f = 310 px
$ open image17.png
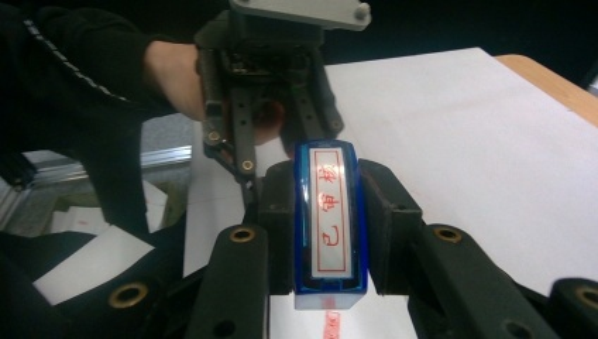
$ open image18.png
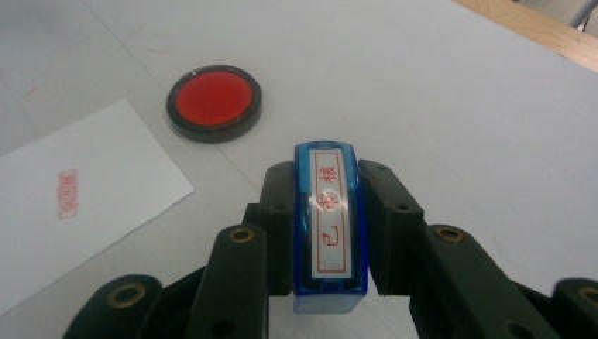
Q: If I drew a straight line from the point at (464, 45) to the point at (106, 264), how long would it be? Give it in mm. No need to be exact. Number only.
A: 334
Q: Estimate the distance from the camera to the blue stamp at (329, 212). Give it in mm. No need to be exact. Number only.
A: 84
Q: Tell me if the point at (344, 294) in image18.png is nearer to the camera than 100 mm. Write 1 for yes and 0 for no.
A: 1
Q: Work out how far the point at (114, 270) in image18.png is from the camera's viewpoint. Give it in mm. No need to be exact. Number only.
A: 170
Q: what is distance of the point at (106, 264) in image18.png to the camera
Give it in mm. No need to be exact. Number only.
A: 171
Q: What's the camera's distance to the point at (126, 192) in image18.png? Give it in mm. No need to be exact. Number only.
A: 195
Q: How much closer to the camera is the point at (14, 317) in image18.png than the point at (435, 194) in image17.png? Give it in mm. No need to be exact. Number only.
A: 156
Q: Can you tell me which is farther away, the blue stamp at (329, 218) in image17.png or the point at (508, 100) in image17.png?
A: point at (508, 100) in image17.png
